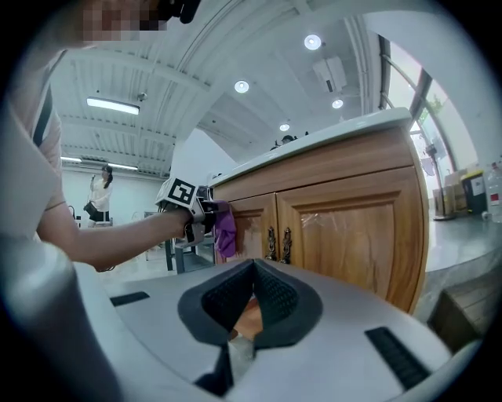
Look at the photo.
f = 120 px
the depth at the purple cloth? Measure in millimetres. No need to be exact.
That's 344 millimeters.
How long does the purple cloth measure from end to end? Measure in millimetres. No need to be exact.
Best guess, 143 millimeters.
